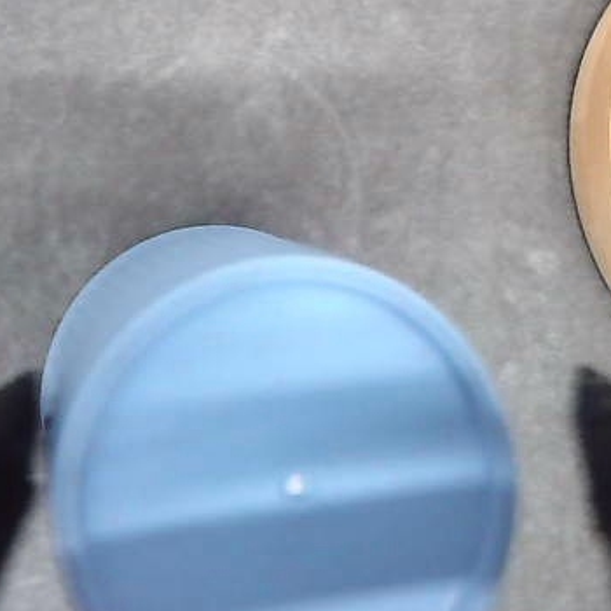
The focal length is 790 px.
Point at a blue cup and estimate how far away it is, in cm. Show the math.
Location: (280, 451)
Endpoints: (46, 425), (503, 425)
Size in pixels = 503 − 46 = 457 px
Physical size ≈ 5.7 cm
Distance = focal length × physical size ÷ size in pixels = 790 × 5.7 ÷ 457 = 9.9 cm
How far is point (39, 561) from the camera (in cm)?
18.8
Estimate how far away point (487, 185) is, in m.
0.223
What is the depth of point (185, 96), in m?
0.210
